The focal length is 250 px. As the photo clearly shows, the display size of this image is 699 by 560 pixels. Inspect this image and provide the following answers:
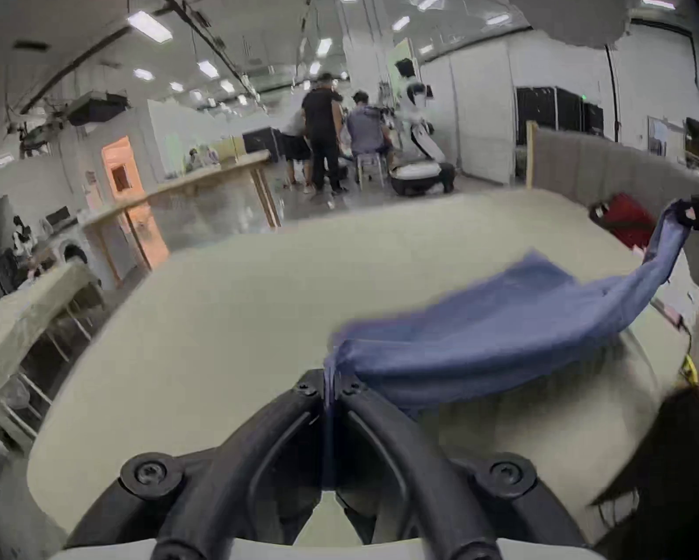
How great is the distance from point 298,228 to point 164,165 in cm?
653.0

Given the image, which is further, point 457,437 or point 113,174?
point 113,174

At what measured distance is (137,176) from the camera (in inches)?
183.60

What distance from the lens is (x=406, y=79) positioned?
197.0cm

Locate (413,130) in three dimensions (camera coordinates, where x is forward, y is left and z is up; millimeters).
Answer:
(2262, -705, 1542)

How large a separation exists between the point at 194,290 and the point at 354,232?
57.6 cm

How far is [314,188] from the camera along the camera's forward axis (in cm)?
318.3

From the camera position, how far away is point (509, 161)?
2308 millimetres

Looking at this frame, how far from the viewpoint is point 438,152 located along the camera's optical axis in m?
2.378

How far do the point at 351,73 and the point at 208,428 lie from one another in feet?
20.863

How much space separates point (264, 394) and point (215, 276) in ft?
1.702

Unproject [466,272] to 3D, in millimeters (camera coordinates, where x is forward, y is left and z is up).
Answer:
(584, -292, 16)

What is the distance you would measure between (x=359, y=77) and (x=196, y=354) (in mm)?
6204

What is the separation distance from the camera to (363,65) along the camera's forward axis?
425.5cm

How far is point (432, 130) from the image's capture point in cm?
233.2

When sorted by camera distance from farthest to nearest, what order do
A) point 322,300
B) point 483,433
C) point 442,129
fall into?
point 442,129
point 322,300
point 483,433

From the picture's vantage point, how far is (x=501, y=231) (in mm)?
737

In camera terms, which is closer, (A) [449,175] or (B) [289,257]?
(B) [289,257]

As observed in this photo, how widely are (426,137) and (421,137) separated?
6.7cm

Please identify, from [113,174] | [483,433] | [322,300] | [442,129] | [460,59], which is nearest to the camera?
[483,433]

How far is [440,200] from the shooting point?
107.0 cm

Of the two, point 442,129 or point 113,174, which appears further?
point 113,174

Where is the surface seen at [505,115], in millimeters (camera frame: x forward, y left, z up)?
(2047, -1801, 1779)
